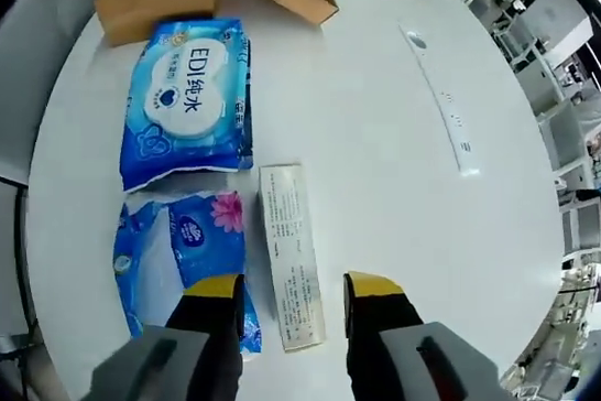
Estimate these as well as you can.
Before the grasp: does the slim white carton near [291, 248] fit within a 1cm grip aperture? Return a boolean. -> False
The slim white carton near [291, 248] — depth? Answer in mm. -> 130mm.
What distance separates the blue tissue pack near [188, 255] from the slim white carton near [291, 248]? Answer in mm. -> 62mm.
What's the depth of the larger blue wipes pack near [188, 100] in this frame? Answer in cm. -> 17.3cm.
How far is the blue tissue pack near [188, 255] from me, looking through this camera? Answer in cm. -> 12.3cm.
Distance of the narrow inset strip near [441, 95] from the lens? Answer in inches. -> 11.7in.
